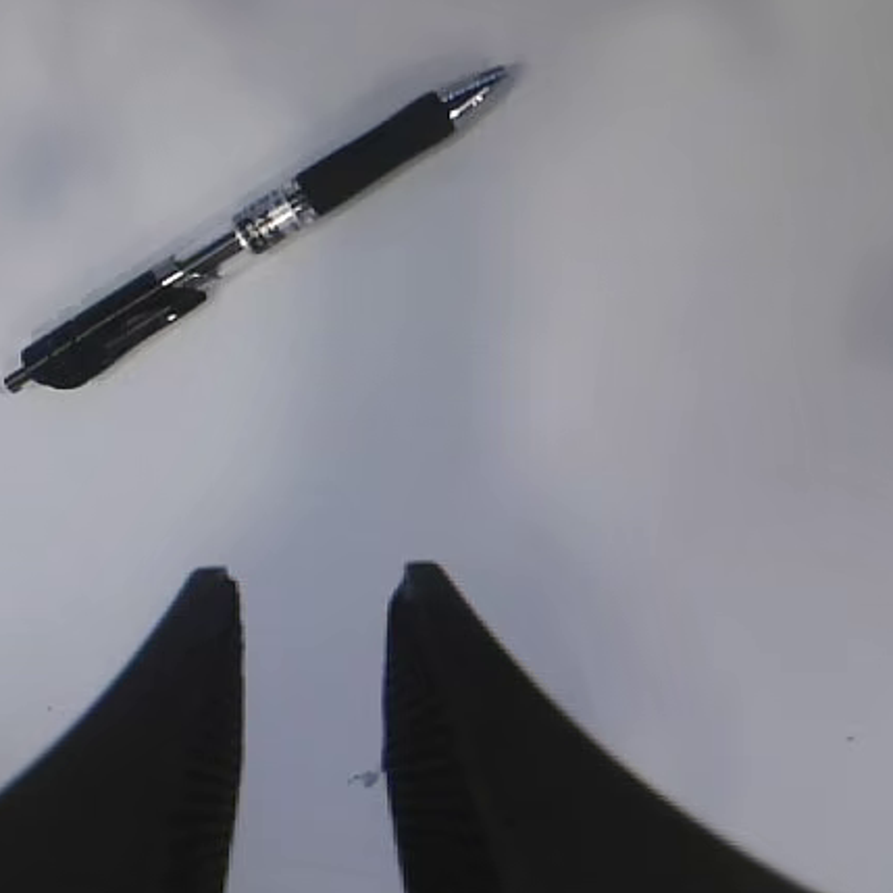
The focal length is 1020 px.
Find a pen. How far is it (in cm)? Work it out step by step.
Location: (86, 346)
Opposite edges: (15, 390), (506, 76)
Size in pixels = sqrt((506 - 15)**2 + (390 - 76)**2) = 583 px
Real size ~ 14.5 cm
Distance from the camera = focal length * real size / size in pixels = 1020 * 14.5 / 583 = 25.4 cm
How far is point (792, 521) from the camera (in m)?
0.255
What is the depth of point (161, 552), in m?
0.279
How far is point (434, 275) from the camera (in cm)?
25.3
